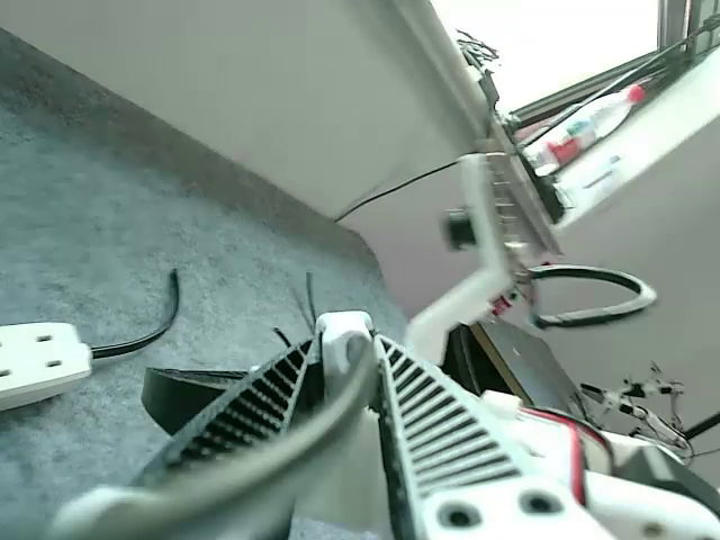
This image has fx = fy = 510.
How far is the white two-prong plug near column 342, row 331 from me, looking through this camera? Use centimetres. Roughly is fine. 12 cm.
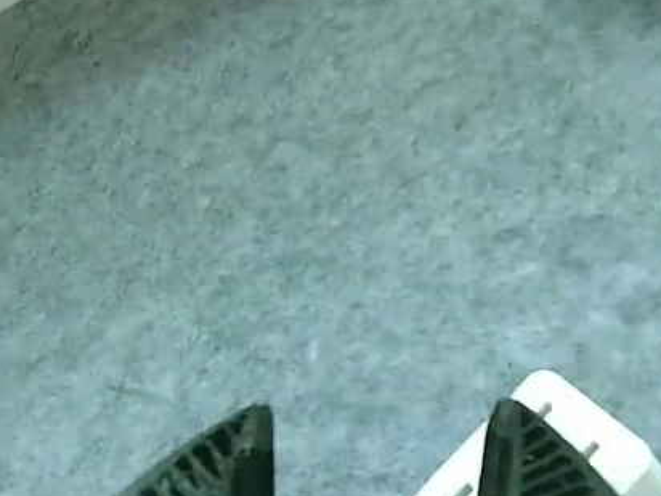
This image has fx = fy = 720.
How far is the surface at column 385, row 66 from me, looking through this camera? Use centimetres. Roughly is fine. 24 cm.
